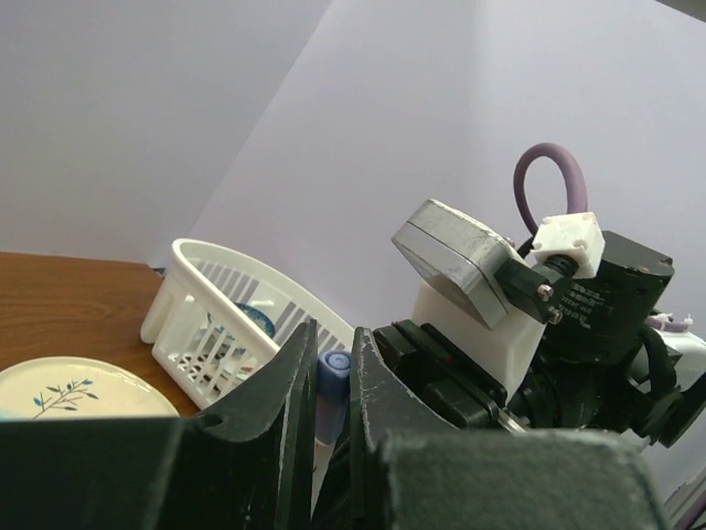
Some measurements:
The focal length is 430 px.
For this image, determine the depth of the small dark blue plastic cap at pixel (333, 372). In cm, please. 12.4cm
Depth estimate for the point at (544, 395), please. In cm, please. 20.5cm
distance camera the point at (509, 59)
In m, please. 0.767m
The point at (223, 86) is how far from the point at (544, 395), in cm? 79.6cm
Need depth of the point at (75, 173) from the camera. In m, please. 0.676m
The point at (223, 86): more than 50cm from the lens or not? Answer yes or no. yes
